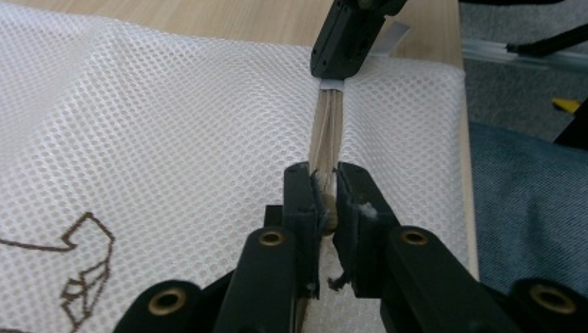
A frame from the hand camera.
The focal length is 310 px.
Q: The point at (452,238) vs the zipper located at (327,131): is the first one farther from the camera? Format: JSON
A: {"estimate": false}
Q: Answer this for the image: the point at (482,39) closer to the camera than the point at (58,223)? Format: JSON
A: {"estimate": false}
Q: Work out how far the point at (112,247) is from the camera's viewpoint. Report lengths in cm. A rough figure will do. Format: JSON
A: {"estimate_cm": 13}
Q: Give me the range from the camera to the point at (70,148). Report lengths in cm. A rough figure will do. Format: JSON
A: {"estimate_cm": 15}
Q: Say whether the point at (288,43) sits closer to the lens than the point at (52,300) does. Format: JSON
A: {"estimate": false}
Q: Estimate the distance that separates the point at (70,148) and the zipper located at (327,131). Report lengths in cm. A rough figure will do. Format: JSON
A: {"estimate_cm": 13}
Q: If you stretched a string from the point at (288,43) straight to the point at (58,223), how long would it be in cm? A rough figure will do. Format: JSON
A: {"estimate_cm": 16}
